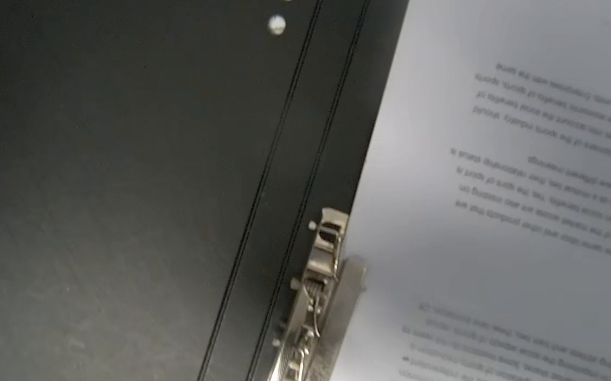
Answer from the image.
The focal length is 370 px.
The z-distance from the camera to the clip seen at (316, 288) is 15cm.
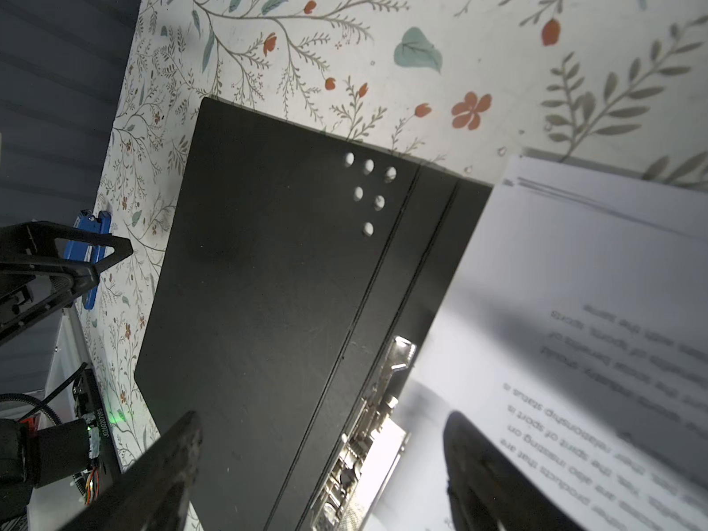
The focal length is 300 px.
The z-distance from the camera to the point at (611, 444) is 11cm.
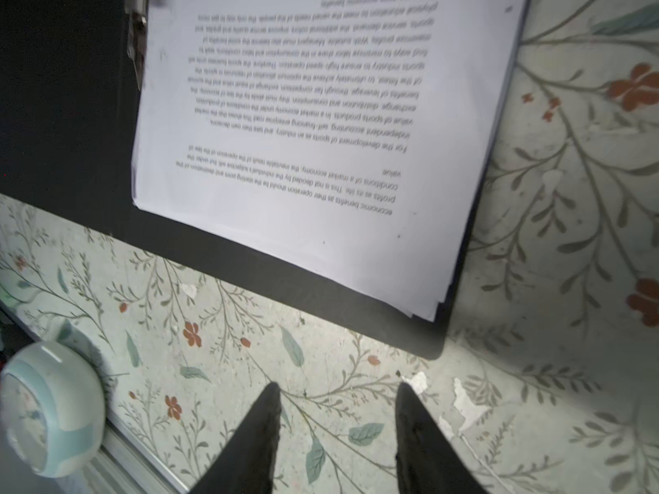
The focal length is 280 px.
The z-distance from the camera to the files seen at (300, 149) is 15cm.
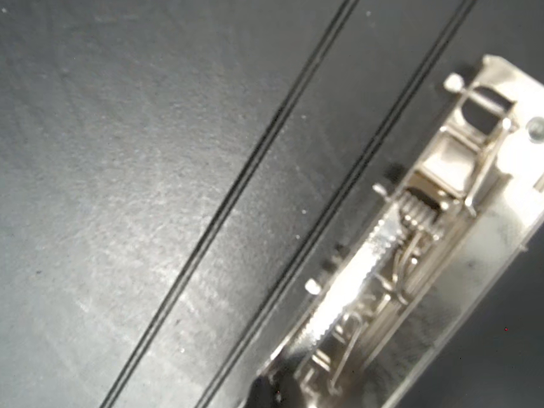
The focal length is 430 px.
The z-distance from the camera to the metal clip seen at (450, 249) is 9cm.
